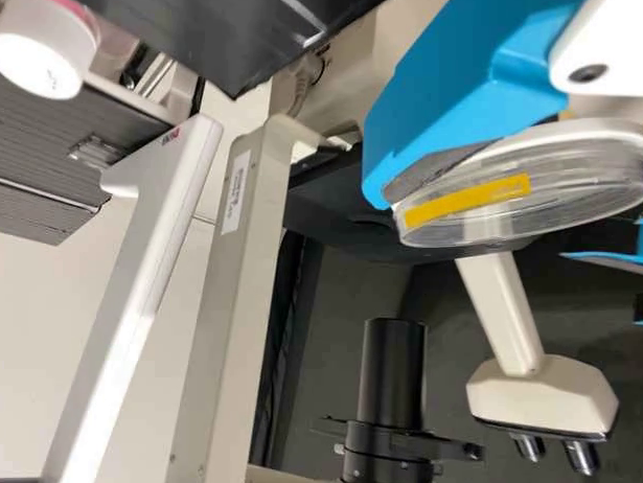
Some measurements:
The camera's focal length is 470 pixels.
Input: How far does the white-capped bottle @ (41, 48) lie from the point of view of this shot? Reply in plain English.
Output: From where the picture was taken, the white-capped bottle @ (41, 48) is about 20.3 cm away.
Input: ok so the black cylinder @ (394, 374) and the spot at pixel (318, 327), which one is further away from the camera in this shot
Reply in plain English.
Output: Comparing the spot at pixel (318, 327) and the black cylinder @ (394, 374), the more distant object is the spot at pixel (318, 327).
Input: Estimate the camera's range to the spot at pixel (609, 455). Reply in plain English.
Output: In camera coordinates, the spot at pixel (609, 455) has a depth of 62.3 cm.
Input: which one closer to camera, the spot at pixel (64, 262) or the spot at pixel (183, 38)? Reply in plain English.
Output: Between the spot at pixel (64, 262) and the spot at pixel (183, 38), the one that comes first in depth is the spot at pixel (183, 38).
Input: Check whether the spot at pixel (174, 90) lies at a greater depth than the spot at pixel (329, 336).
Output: no
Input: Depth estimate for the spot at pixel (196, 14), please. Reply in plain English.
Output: The spot at pixel (196, 14) has a depth from the camera of 20.7 cm.
